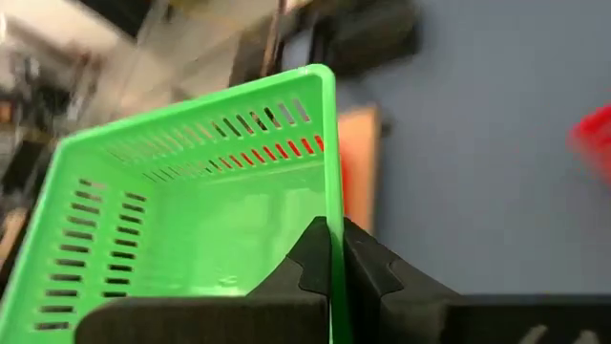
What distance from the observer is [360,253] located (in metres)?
0.075

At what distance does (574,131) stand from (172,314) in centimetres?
33.2

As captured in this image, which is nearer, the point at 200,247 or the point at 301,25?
the point at 200,247

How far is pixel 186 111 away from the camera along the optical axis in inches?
5.94

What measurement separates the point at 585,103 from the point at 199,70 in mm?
3114

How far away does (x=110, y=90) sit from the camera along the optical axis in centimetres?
432.9

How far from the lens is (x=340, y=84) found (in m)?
0.462

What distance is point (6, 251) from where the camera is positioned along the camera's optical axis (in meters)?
1.668

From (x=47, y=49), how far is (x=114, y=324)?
5622 millimetres

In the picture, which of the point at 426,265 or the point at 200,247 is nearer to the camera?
the point at 200,247

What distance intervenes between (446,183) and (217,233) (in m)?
0.232

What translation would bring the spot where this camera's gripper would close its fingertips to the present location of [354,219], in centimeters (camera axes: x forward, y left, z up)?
(19.6, -3.6, -2.4)

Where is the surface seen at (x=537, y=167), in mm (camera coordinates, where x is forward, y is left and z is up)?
(265, -198, 7)

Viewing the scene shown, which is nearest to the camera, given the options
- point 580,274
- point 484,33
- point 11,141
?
point 580,274

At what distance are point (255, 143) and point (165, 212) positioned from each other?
84 mm

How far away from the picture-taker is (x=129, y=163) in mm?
187

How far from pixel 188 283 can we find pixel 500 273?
241 millimetres

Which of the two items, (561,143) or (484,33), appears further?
(484,33)

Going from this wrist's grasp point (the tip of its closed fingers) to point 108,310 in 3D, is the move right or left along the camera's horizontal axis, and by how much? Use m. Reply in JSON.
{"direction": "left", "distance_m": 0.033}

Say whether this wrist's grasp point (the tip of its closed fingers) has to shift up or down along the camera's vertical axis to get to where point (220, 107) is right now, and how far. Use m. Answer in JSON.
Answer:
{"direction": "up", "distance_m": 0.052}

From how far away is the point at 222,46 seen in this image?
282.5 cm

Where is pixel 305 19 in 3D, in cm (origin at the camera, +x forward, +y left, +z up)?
(56.2, 0.6, 28.4)

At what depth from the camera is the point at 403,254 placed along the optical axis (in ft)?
1.012

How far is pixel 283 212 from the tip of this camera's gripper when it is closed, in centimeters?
6.6

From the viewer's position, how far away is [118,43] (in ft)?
14.865

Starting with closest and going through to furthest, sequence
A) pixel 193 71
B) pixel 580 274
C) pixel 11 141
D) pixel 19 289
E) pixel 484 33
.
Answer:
pixel 19 289
pixel 580 274
pixel 484 33
pixel 11 141
pixel 193 71

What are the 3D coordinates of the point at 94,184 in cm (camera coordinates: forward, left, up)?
(17.9, 12.5, -0.6)
